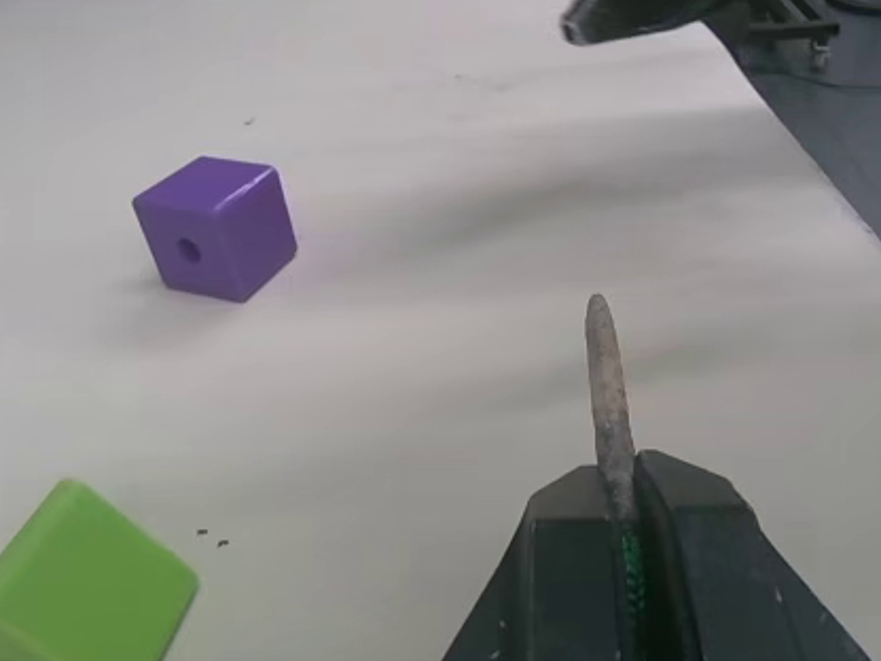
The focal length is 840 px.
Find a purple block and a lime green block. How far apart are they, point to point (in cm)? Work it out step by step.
Purple block: at (214, 221), depth ~ 21.8 cm
Lime green block: at (68, 623), depth ~ 13.3 cm
Gap in the image plane ~ 8.5 cm
Depth gap = 21.8 - 13.3 = 8.5 cm
Distance = sqrt(gap in the image plane**2 + depth gap**2) = sqrt(8.5**2 + 8.5**2) = 12.0 cm
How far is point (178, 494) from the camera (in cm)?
17.8
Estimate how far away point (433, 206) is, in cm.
27.0
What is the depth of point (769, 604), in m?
0.070
